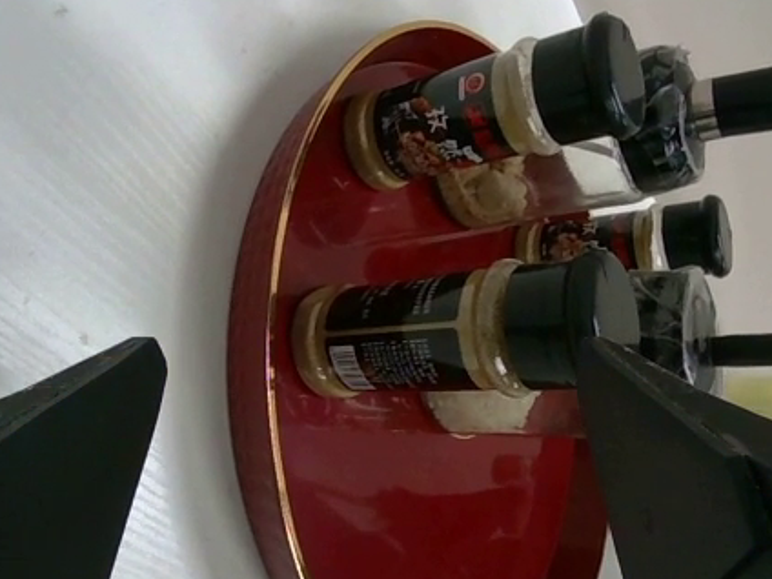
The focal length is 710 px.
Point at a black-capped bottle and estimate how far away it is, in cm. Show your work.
Location: (680, 235)
Edges: (516, 235), (731, 235)
Size in the image = 731 - 516 = 215 px
Physical size ≈ 10.6 cm
Distance from the camera = focal length × physical size / size in the image = 710 × 10.6 / 215 = 35.0 cm
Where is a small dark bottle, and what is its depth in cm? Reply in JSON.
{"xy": [683, 341], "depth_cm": 24.9}
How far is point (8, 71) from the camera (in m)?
0.174
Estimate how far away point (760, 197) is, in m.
0.656
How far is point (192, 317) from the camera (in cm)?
21.2
